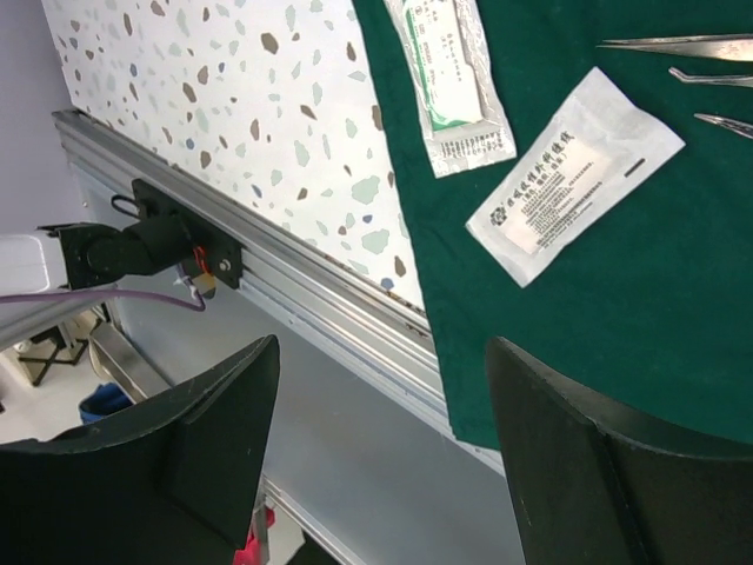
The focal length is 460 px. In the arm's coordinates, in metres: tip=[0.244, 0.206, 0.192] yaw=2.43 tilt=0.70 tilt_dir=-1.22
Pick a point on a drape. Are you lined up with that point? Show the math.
Drape: at (612, 306)
Spot straight below the gripper: (561, 192)
Error right in the picture ~ 0.043 m
Error up in the picture ~ -0.068 m
Picture right, in the arm's axes = (cos(yaw), sin(yaw)) = (cos(2.43), sin(2.43)) = (-0.757, 0.653)
Picture up, in the arm's axes = (-sin(yaw), cos(yaw)) = (-0.653, -0.757)
Move = error right * picture right + error up * picture up = 0.043 * (-0.757, 0.653) + (-0.068) * (-0.653, -0.757) = (0.012, 0.080) m
Goal = tip + move = (0.244, 0.206) + (0.012, 0.080) = (0.256, 0.286) m
Length of the move = sqrt(0.012**2 + 0.080**2) = 0.081 m
Lined up (within 0.02 m)? 0.081 >= 0.02, so no
